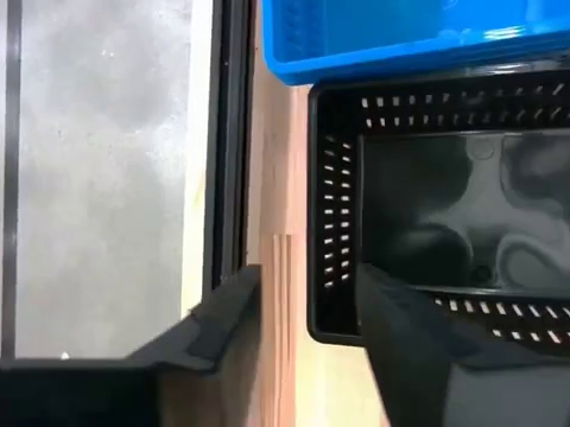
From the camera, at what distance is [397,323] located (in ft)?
0.254

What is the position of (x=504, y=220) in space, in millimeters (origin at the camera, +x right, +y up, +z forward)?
(144, -4, 253)

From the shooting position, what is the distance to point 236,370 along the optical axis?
70 mm

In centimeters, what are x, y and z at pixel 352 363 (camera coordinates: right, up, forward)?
(4.8, -10.8, 27.6)

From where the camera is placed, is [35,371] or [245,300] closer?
[35,371]

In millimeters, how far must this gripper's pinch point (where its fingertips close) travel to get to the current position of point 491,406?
62

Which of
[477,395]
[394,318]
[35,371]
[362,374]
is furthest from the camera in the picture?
[362,374]

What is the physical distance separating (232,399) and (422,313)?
39 mm

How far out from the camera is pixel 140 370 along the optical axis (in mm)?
34

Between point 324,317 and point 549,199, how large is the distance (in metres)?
0.161

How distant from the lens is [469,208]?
10.20 inches

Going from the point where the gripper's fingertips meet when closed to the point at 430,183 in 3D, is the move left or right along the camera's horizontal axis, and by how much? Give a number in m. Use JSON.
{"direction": "right", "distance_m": 0.092}

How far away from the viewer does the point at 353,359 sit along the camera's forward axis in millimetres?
275

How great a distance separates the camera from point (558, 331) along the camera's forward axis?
0.203m

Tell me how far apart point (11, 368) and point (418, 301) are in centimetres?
7.0

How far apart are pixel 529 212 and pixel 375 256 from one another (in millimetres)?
101

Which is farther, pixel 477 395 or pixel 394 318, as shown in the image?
pixel 394 318

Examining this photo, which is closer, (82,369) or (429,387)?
(82,369)

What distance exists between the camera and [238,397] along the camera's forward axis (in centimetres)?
7.1

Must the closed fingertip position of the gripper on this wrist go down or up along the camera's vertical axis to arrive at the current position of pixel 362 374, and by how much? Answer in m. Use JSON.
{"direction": "down", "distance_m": 0.095}

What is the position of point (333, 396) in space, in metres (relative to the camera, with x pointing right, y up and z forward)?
(0.035, -0.135, 0.281)

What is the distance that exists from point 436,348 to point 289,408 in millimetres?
252

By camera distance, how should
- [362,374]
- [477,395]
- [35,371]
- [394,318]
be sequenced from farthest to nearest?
[362,374] > [394,318] > [477,395] > [35,371]

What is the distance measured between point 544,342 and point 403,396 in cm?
16.8

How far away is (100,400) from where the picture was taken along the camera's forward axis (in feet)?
0.111

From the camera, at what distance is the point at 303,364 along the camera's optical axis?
0.940ft

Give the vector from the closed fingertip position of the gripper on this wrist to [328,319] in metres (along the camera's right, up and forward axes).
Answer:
(0.017, -0.044, 0.121)
